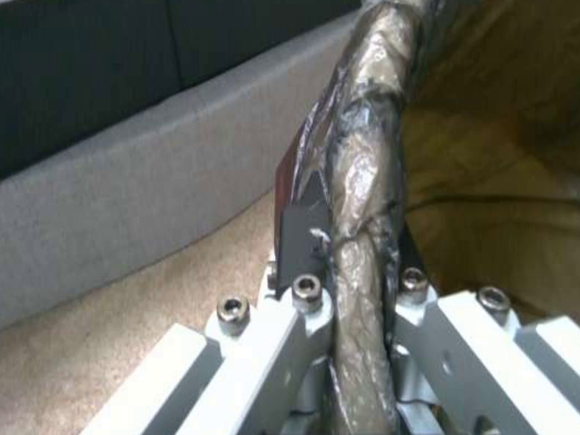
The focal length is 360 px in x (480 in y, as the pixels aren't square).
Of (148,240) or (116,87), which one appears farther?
(148,240)

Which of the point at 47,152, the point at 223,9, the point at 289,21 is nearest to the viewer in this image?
the point at 47,152

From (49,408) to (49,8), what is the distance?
342mm

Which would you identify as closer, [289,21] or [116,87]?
[116,87]

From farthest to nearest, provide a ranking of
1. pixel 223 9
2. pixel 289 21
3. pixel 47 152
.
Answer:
pixel 289 21 > pixel 223 9 > pixel 47 152

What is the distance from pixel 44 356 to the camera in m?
0.47

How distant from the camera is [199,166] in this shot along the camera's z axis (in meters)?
0.52

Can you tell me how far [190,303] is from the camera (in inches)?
20.57

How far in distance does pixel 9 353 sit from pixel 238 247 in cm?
32.4

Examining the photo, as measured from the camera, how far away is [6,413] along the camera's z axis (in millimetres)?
426

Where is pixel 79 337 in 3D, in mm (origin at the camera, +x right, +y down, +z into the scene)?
(-285, 122, 483)

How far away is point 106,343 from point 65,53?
0.28 meters

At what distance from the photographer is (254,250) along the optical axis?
0.58m

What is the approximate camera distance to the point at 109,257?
19.96 inches

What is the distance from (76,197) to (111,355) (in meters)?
0.16

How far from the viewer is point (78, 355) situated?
0.47m

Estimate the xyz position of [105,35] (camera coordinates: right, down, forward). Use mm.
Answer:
(-202, -149, 382)

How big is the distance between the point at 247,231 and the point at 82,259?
244 mm

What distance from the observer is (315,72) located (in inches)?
24.16

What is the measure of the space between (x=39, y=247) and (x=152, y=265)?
15.4 centimetres

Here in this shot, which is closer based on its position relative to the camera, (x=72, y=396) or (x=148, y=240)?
(x=72, y=396)

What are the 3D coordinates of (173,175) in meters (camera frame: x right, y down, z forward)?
(-0.162, -0.044, 0.498)

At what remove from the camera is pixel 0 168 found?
374mm
